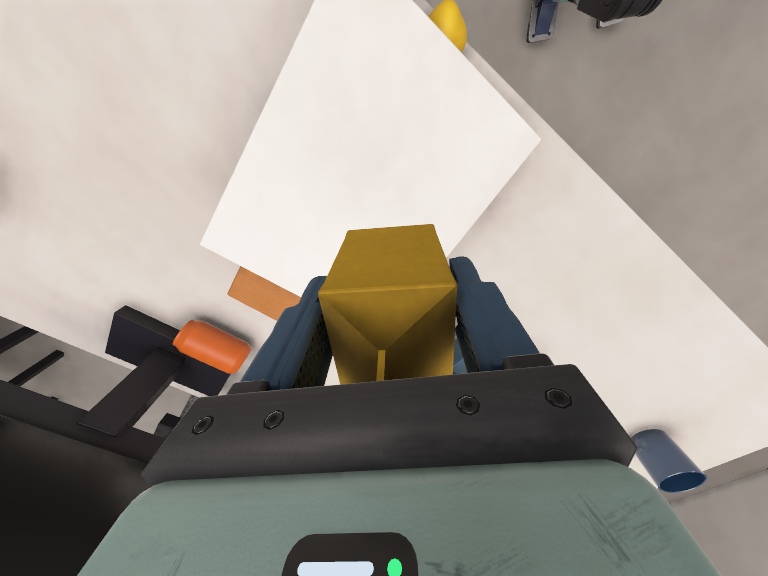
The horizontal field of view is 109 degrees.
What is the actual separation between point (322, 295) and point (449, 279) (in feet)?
0.17

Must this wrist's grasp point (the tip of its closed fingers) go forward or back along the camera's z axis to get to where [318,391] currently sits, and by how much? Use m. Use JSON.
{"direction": "back", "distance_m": 0.086}

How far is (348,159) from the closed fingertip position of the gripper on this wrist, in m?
0.20

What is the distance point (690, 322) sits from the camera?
47.7cm

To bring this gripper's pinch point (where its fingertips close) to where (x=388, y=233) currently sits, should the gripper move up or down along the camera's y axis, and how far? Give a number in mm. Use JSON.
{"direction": "up", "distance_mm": 34}

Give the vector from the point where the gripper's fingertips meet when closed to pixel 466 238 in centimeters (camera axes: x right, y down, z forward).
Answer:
(12.1, -7.5, 26.2)

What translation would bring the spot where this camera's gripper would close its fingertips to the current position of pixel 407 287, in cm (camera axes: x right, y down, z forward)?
(0.6, -0.1, -4.2)

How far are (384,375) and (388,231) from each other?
0.12 meters

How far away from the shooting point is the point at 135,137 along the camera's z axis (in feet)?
1.19

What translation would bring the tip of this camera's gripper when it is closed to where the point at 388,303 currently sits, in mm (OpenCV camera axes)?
(-2, 6, -44)

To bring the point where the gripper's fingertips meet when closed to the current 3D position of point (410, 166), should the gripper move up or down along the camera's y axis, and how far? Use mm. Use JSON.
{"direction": "up", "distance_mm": 137}

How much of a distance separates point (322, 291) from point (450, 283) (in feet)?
0.17

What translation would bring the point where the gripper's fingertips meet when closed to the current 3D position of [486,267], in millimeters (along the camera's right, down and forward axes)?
(159, -33, 285)

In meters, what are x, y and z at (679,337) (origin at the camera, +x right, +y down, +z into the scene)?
(0.530, 0.089, 0.494)

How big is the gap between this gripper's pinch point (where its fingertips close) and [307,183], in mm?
209

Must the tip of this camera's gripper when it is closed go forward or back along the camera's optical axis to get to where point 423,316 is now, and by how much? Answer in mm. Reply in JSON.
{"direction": "back", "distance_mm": 58}

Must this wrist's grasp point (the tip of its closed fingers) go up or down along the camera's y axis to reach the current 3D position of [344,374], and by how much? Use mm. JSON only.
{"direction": "down", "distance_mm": 40}

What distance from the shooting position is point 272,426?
0.200 feet

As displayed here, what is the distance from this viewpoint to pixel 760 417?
59.3 cm

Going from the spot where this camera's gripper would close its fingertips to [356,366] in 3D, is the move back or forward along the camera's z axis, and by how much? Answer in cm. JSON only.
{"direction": "back", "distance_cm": 4.6}
